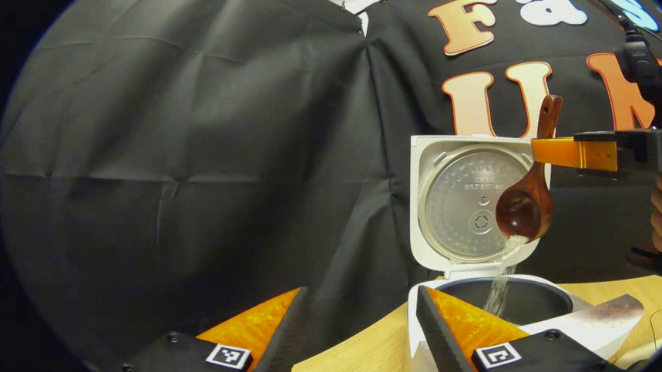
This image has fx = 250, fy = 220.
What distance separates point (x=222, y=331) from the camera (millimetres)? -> About 87 mm
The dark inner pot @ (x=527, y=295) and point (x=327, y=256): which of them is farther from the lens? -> Point (x=327, y=256)
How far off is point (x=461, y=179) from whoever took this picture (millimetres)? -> About 352 mm
